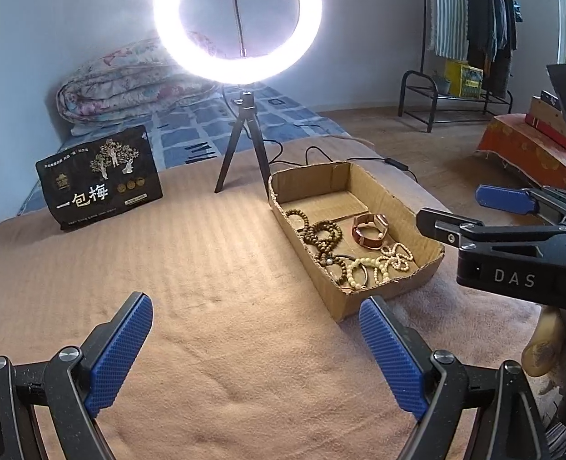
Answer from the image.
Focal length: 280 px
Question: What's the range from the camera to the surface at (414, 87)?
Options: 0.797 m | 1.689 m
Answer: 1.689 m

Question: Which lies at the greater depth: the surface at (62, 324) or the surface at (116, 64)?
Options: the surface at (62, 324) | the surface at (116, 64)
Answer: the surface at (116, 64)

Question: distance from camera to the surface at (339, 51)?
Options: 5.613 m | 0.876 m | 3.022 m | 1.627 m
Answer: 1.627 m

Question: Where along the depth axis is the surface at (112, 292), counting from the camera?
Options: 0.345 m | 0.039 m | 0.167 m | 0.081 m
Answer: 0.345 m

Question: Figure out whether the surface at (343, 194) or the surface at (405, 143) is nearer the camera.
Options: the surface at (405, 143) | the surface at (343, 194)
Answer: the surface at (343, 194)

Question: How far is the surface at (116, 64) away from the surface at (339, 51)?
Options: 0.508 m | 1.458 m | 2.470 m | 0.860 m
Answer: 1.458 m

